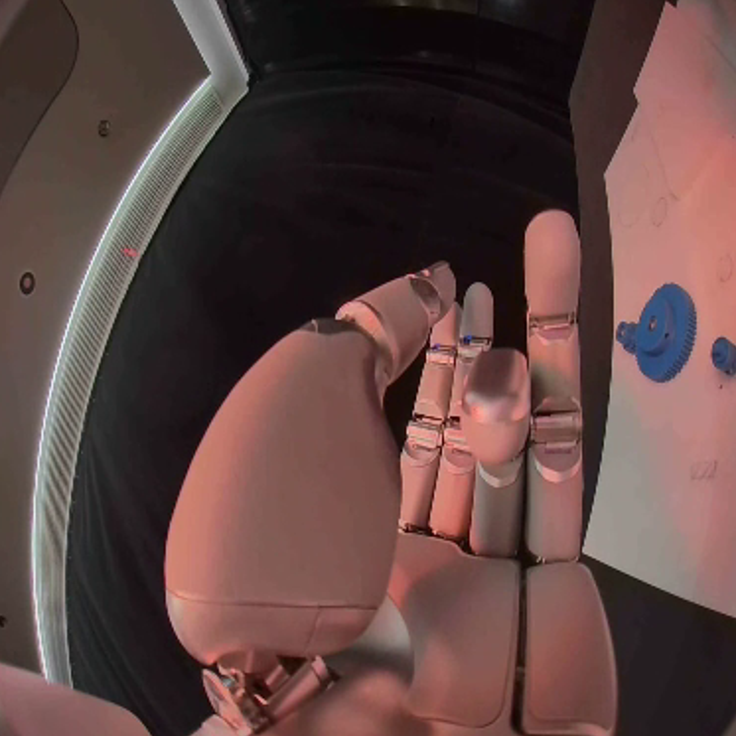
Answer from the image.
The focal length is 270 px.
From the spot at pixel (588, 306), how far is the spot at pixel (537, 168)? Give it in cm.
58.6 centimetres
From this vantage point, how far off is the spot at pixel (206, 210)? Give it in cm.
103.9 centimetres
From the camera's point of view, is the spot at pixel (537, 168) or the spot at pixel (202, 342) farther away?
the spot at pixel (202, 342)
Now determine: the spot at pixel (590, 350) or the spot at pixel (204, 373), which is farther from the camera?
the spot at pixel (204, 373)
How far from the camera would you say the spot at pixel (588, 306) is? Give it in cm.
27.4 centimetres
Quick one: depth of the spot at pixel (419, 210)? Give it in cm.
68.7 centimetres
